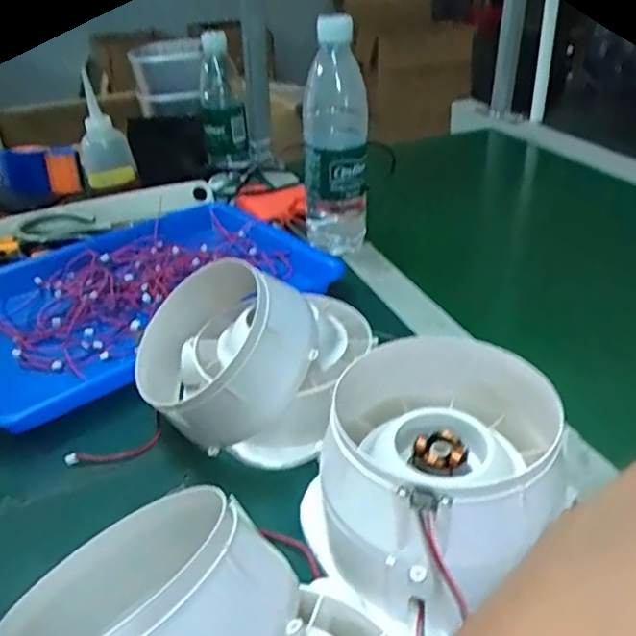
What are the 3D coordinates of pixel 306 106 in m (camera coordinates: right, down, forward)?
(-0.011, -0.203, 0.589)

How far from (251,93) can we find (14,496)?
2.095ft

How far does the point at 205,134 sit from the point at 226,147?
0.037 m

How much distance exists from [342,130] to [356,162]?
0.034m

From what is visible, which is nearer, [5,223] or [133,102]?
[5,223]

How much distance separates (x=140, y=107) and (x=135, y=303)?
1.540 ft

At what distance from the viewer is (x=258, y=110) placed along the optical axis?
88.1 centimetres

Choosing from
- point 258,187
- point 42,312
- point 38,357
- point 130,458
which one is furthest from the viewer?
point 258,187

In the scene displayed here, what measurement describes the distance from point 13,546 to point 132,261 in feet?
1.110

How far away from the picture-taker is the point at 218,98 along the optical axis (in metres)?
0.831

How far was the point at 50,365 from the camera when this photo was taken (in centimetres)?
50.7

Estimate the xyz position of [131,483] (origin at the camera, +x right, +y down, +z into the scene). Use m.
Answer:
(-0.126, 0.112, 0.414)

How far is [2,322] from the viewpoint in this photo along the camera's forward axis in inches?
22.59

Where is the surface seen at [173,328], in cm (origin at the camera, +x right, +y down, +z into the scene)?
(-11.0, 0.8, 46.8)

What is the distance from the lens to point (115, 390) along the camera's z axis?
476 mm

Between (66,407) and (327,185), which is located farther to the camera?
(327,185)

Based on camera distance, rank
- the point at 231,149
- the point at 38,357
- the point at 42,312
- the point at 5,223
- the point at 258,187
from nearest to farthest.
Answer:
the point at 38,357 → the point at 42,312 → the point at 5,223 → the point at 258,187 → the point at 231,149

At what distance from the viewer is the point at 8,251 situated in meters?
0.702

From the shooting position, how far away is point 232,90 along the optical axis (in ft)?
2.797

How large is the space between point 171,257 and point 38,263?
13.4 centimetres

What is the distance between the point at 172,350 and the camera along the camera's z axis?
0.477 m

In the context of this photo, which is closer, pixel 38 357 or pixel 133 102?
pixel 38 357

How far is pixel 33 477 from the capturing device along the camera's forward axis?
40.9 centimetres
